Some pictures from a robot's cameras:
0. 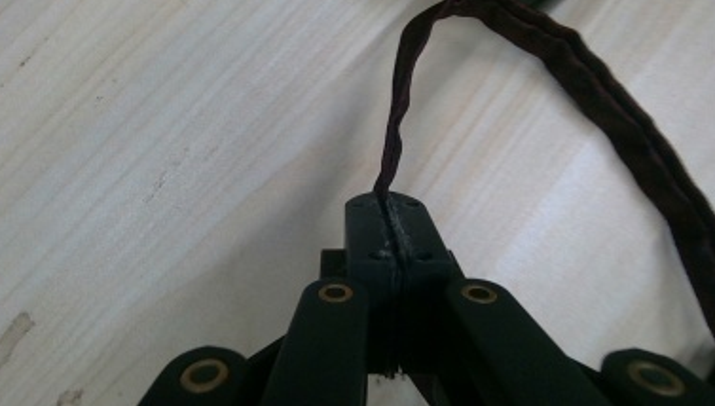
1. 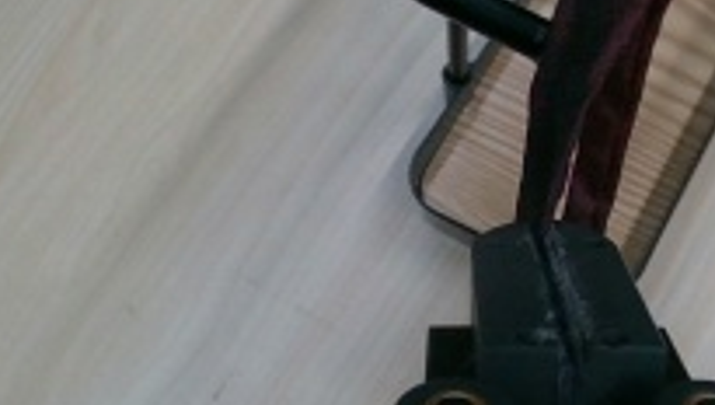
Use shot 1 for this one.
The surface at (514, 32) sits 5.0 in from the camera.
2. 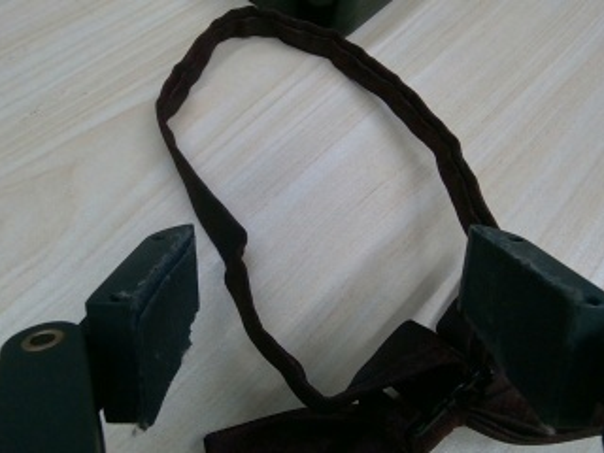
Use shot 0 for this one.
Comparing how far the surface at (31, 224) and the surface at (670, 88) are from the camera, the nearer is the surface at (31, 224).
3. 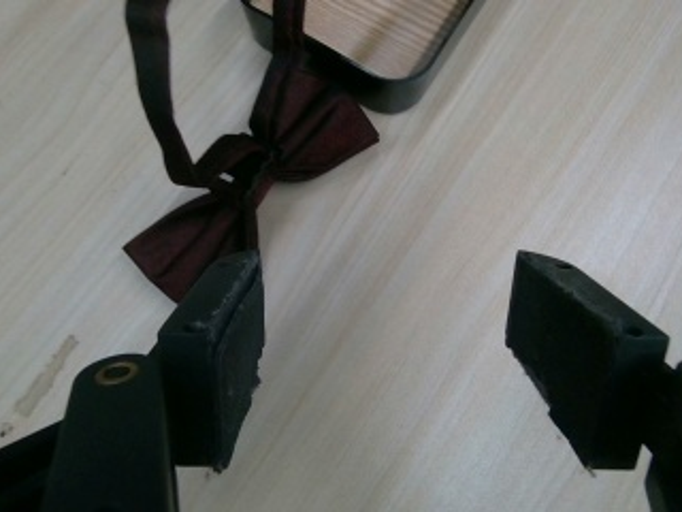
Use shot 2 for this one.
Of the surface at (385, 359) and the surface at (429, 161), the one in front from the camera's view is the surface at (385, 359).
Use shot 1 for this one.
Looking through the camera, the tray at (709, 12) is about 12.5 in away.
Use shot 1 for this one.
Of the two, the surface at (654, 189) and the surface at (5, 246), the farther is the surface at (5, 246).
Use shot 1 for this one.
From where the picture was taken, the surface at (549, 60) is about 4.6 in away.
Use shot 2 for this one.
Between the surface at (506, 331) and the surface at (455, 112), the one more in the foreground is the surface at (506, 331).
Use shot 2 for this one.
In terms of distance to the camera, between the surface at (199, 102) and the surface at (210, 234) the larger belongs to the surface at (199, 102).
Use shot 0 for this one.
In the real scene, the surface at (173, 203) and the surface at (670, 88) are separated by 6.7 in, point to point.
